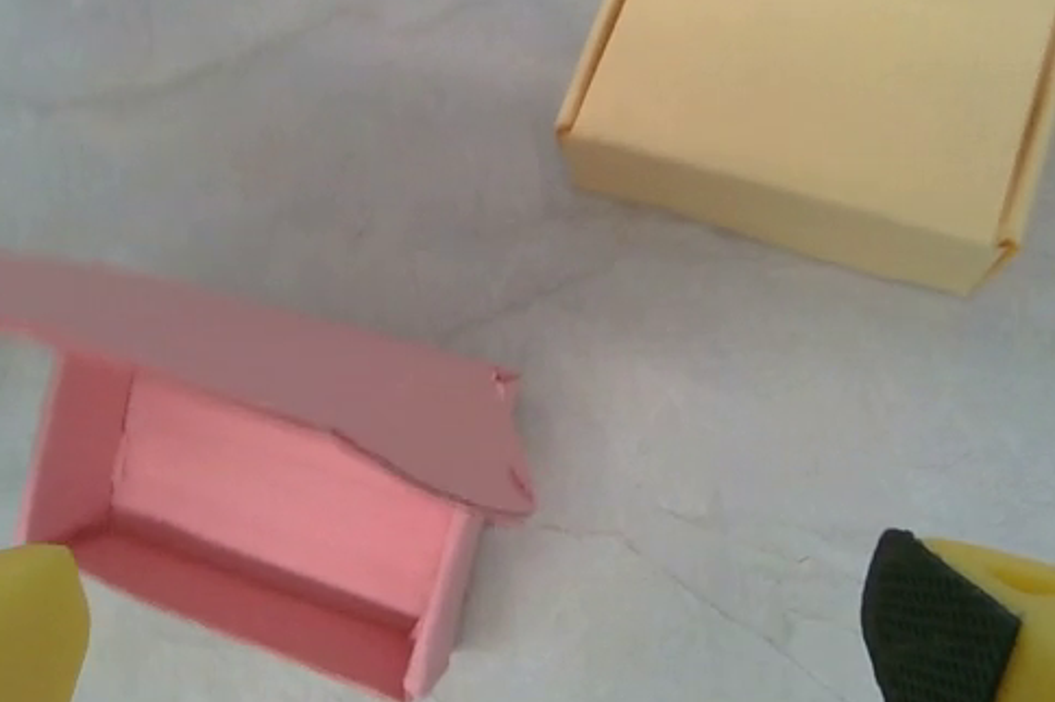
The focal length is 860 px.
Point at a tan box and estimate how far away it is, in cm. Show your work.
Position in the image: (840, 99)
Edge pixels: (600, 16), (1048, 147)
Span in the image = √((1048 - 600)² + (147 - 16)²) = 467 px
Actual span ≈ 15.2 cm
Depth = focal length · actual span / span in the image = 860 · 15.2 / 467 = 28.0 cm
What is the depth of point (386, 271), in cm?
35.2
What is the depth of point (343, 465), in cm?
31.3
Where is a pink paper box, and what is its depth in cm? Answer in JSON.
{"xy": [284, 478], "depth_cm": 31.7}
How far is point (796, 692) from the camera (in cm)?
26.7
